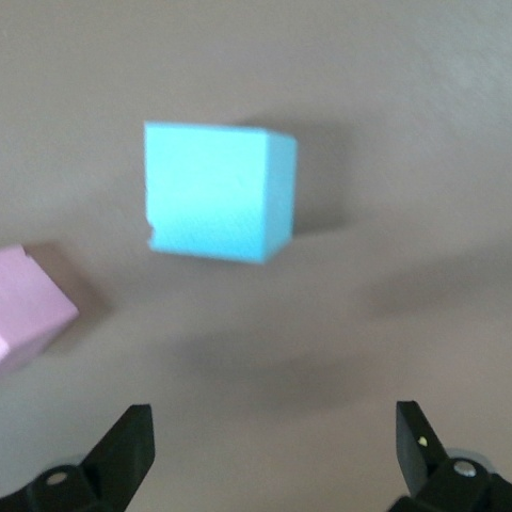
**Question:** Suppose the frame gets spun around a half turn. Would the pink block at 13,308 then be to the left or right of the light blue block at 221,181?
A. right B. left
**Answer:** A

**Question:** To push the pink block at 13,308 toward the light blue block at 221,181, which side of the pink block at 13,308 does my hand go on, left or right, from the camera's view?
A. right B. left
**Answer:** B

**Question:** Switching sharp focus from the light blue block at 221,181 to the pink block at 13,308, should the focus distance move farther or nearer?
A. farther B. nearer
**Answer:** A

